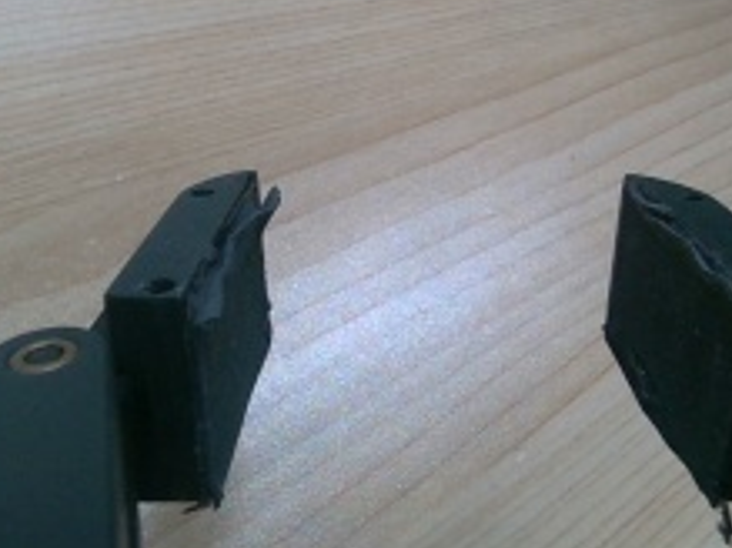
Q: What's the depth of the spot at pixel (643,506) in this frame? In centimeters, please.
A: 14.3 centimeters
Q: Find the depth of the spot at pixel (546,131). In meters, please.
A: 0.194 meters
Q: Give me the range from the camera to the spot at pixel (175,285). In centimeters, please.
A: 7.8 centimeters
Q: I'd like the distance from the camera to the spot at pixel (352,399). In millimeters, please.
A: 140 millimeters
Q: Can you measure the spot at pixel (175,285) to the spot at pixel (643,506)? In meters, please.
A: 0.109 meters
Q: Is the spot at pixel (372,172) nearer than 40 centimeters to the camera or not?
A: yep
